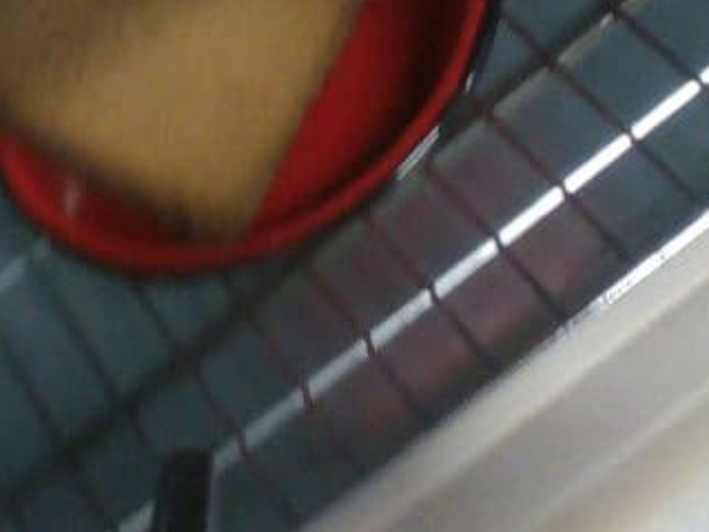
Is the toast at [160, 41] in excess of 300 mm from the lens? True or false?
True.

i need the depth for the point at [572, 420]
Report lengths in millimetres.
The depth is 373 mm.

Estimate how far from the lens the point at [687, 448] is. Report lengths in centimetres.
I'd estimate 37.5 cm.

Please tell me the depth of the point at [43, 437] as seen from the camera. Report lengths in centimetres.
The camera is 42.5 cm from the point at [43, 437].

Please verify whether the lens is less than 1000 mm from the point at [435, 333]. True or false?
True.

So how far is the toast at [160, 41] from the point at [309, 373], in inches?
My estimate is 4.5 in.

